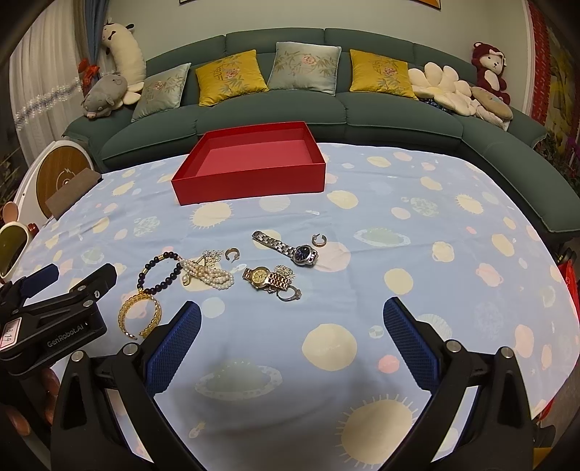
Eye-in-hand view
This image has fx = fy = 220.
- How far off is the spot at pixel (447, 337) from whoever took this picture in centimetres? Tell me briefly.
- The spot at pixel (447, 337) has a depth from the camera of 16.3 centimeters.
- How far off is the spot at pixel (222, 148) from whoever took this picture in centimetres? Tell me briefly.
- The spot at pixel (222, 148) has a depth from the camera of 50.2 centimeters.
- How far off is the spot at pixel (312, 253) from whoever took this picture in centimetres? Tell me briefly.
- The spot at pixel (312, 253) has a depth from the camera of 24.0 centimeters.
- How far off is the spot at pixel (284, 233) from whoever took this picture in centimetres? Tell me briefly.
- The spot at pixel (284, 233) has a depth from the camera of 28.0 centimeters.
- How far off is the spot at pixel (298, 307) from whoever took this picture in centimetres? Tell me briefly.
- The spot at pixel (298, 307) has a depth from the camera of 20.7 centimeters.
